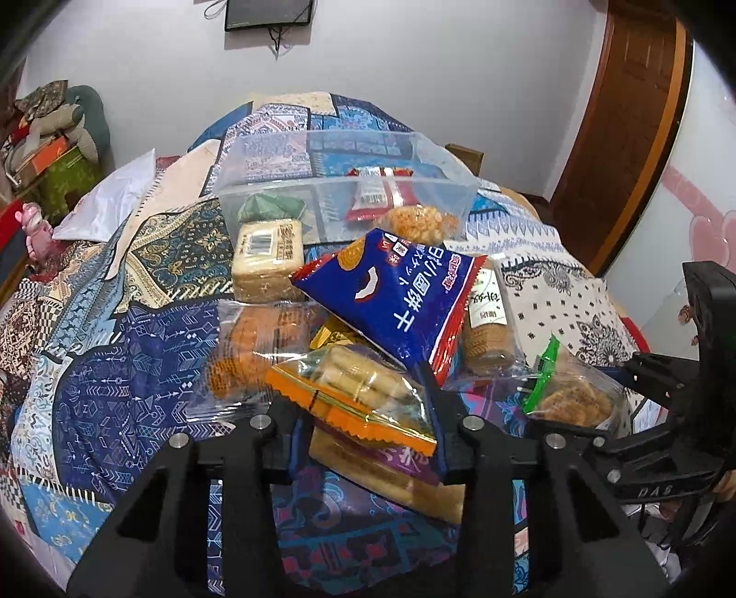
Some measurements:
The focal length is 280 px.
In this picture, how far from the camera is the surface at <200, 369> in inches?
Seen from the camera, the surface at <200, 369> lies at a depth of 6.4 in.
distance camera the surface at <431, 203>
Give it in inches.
The image puts the surface at <431, 203> at a depth of 10.5 in.
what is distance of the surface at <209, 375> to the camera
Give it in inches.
Along the camera's viewing axis, the surface at <209, 375> is 5.0 in out.
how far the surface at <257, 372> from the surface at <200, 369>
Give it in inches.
The real-world distance between the surface at <257, 372> and the surface at <200, 369> is approximately 2.7 in.
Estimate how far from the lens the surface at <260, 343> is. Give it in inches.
The surface at <260, 343> has a depth from the camera of 5.3 in.
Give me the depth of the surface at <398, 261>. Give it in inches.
The surface at <398, 261> is at a depth of 6.4 in.
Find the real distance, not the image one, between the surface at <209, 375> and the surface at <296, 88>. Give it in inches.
distance from the surface at <209, 375> to the surface at <296, 88> is roughly 57.3 in
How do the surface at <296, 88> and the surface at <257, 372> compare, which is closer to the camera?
Between the surface at <296, 88> and the surface at <257, 372>, the one that comes first in depth is the surface at <257, 372>.
